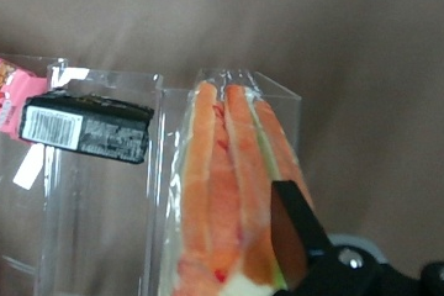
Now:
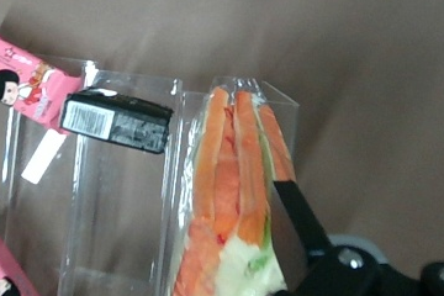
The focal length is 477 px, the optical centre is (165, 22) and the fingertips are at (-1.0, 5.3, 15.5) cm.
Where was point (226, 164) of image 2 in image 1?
[217, 177]
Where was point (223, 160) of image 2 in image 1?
[216, 169]
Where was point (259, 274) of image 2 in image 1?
out of view
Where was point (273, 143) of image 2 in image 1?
[275, 145]
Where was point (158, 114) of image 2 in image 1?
[135, 116]
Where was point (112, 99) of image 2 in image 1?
[81, 101]
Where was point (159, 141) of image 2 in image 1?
[138, 148]
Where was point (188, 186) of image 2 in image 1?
[175, 200]
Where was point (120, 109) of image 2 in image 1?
[89, 113]
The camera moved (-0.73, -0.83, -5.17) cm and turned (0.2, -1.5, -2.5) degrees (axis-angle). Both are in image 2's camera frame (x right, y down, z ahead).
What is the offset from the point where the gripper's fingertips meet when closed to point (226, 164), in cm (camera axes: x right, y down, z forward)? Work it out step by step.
Same point in image 1: (217, 177)
Lens distortion: small
With the camera's turn undone = (217, 177) rotated by (-0.2, 1.5, 2.5) degrees = (223, 182)
Parallax in y = 182 − 164 = 18 px
Pixels from centre = 182 − 22 = 160 px
Depth = (focal length × move down − pixels from centre × move ahead) / parallax = (477 × (-0.83) − 160 × (-5.17)) / 18 = (-395.91 − (-827.2)) / 18 = 431.29 / 18 = 24.0 cm
Right of the camera = (x − centre x) × depth / focal length = (226 − 165) × 24.0 / 477 = 3.1 cm
Down from the camera = (y − centre y) × depth / focal length = (164 − 22) × 24.0 / 477 = 7.1 cm
Offset = (right, down, depth) − fingertips = (3.1, 7.1, 24.0) − (-1.0, 5.3, 15.5) = (4.1, 1.8, 8.5) cm
Between the fingers? no
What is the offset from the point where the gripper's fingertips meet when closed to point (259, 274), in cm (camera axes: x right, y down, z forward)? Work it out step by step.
Same point in image 1: out of view, so can't triangulate
Depth by eye ≈ 21.9 cm
Right of the camera ≈ 4.4 cm
Down from the camera ≈ 11.7 cm
Offset = (right, down, depth) − fingertips = (4.4, 11.7, 21.9) − (-1.0, 5.3, 15.5) = (5.4, 6.4, 6.4) cm
Between the fingers? no
